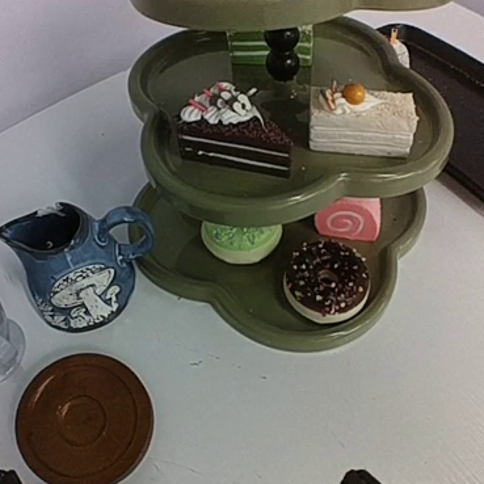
Vertically in the image, from the dark blue jug to the white cake: up or down?
[1] up [2] down
Answer:
[1] up
If the robot picked up the dark green three-tier stand @ (289, 331) and carried it over to the white cake, would it move up or down in the image?
[1] down [2] up
Answer:
[2] up
Which way, left or right, should the dark blue jug be dragged across the image to reach the doughnut?
[1] right [2] left
Answer:
[1] right
how far and which way, in camera directions (left/right, up/down, forward/back), is the chocolate slice @ (232, 129) from the white cake @ (362, 116)?
[1] 7.6 centimeters right, 1.0 centimeters down, 0.9 centimeters forward [2] 7.6 centimeters left, 1.0 centimeters down, 0.9 centimeters forward
Answer:
[2] 7.6 centimeters left, 1.0 centimeters down, 0.9 centimeters forward
Relative to the dark green three-tier stand @ (289, 331), is the white cake on the left or the right in the image?
[1] left [2] right
Answer:
[2] right
To head to the doughnut, should the white cake move down or up in the image?
[1] down [2] up
Answer:
[1] down
Is the 8 centimeters finger gap too small to fit the dark blue jug?
[1] No [2] Yes
Answer:
[2] Yes
